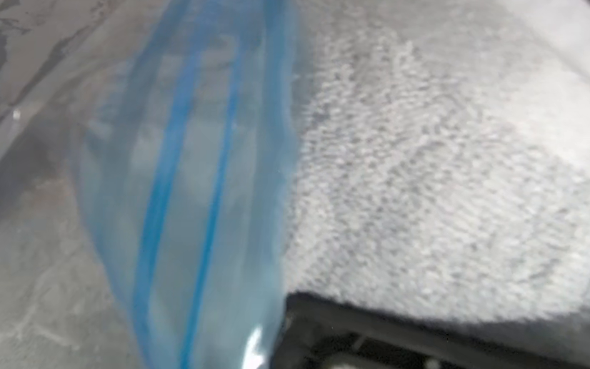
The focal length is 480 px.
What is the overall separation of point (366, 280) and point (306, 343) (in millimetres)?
17

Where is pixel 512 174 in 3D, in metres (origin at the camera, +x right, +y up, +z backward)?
(0.036, 0.002, -0.091)

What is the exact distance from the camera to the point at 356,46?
0.092 metres

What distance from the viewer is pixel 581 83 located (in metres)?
0.089

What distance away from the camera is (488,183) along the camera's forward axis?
0.091m

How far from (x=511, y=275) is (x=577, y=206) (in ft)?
0.051

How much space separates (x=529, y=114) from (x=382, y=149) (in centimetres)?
2.4

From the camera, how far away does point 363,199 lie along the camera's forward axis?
0.095 metres

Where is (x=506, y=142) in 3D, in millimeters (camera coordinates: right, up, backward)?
(34, 7, -89)

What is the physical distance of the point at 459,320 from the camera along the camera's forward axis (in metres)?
0.101

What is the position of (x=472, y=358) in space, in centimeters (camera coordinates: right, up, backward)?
(3.0, -2.9, -9.5)

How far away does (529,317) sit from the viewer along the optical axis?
3.96 inches

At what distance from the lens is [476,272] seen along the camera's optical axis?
0.097 m

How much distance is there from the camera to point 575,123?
0.089 metres

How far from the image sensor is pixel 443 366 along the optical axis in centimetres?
9.9
